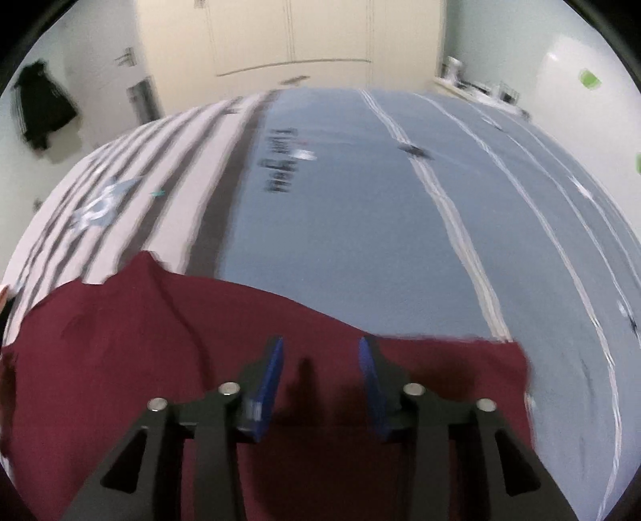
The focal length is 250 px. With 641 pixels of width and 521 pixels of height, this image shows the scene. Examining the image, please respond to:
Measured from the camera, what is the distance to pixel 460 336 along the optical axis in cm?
13.1

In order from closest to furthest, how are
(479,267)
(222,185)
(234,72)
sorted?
(479,267)
(222,185)
(234,72)

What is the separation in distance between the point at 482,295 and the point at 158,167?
0.423 meters

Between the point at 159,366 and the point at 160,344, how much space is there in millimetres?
15

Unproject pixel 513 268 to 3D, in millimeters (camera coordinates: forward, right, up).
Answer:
(153, 155, 7)

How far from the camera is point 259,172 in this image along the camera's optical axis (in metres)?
0.238

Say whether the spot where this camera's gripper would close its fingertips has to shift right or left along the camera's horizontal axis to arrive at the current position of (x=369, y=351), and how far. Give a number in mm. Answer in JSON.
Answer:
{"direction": "right", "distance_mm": 21}

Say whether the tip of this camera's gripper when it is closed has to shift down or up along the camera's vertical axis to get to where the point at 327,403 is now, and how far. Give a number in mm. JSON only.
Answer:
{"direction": "down", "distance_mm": 31}

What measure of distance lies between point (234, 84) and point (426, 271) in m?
1.376

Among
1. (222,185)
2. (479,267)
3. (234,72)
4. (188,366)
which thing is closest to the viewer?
(188,366)

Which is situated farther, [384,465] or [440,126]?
[440,126]

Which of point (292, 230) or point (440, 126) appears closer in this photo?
point (292, 230)

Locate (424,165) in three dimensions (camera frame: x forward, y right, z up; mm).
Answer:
(228, 112, 118)

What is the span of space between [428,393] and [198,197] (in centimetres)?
25.6

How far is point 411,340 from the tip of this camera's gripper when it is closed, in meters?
0.052

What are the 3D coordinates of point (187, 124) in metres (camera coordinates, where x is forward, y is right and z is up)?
(0.383, -0.274, 0.315)

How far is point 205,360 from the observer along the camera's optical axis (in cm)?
13.2

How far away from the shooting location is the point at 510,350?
0.119 m

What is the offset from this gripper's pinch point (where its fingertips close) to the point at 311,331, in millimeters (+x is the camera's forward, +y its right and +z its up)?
(13, -6, 4)

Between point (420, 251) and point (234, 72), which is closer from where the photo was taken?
point (420, 251)

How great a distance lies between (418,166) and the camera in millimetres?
226

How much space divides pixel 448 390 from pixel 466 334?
3.7 centimetres

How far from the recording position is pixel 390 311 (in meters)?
0.145

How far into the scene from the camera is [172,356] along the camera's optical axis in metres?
0.132

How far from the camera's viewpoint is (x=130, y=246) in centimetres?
19.9

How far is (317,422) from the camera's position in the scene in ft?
0.375

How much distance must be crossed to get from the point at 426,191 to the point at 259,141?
21.7 centimetres
